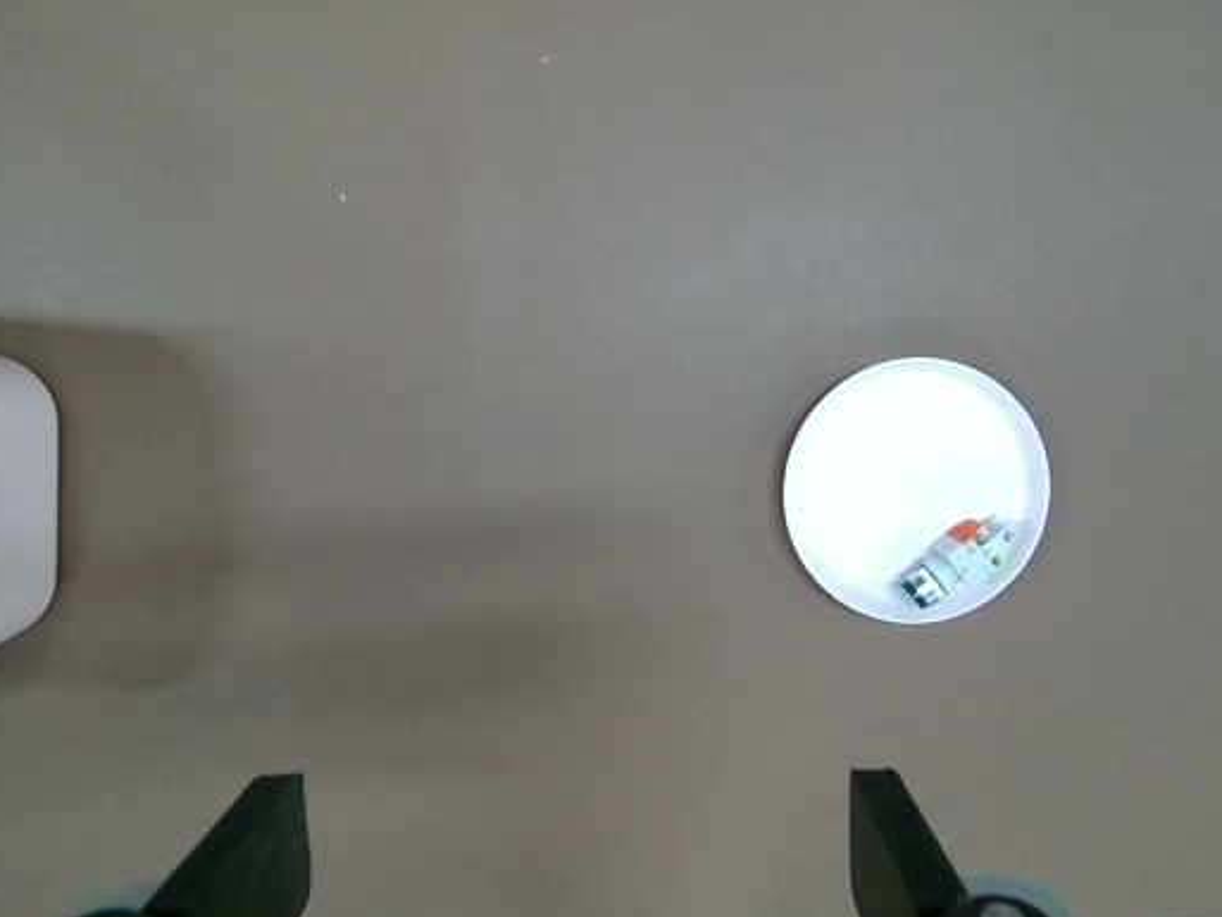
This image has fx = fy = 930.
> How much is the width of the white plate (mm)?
186
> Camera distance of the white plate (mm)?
646
